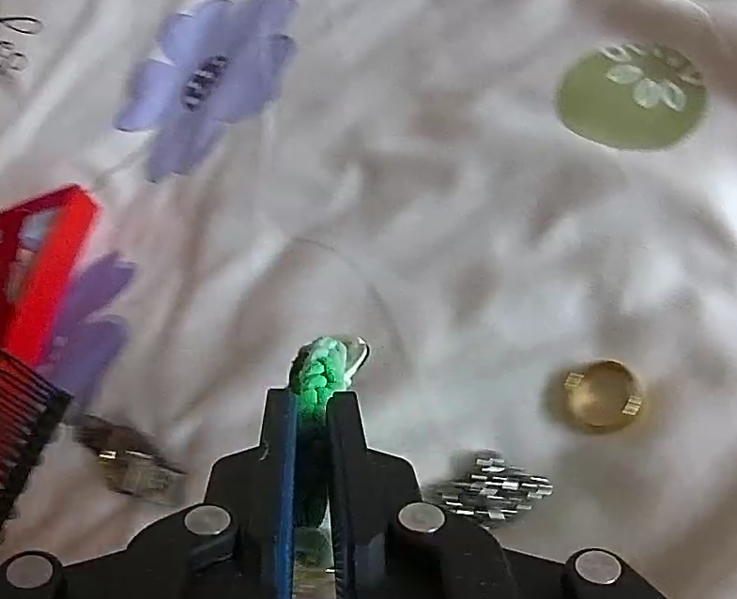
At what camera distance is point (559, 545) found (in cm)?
14.6

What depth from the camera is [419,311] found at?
21.7cm

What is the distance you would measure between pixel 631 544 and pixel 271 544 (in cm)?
10.6

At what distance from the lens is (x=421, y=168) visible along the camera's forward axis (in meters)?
0.25

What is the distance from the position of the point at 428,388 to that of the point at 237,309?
0.10m

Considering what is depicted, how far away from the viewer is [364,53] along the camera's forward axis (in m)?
0.32

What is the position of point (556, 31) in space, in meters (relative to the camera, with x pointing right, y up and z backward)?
(0.095, 0.128, -0.252)

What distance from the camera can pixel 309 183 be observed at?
28.7 centimetres

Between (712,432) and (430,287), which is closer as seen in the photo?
(712,432)

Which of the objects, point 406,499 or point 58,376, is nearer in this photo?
point 406,499

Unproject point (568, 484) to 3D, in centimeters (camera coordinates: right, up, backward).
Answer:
(6.0, -5.5, -15.8)

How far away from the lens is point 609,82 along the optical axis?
8.89 inches

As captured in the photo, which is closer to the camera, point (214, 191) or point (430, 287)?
point (430, 287)

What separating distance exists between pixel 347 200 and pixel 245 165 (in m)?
0.09

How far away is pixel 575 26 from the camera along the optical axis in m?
0.25

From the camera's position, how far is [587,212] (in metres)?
0.20

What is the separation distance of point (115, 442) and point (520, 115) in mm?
234

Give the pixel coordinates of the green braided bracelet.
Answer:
(319,363)
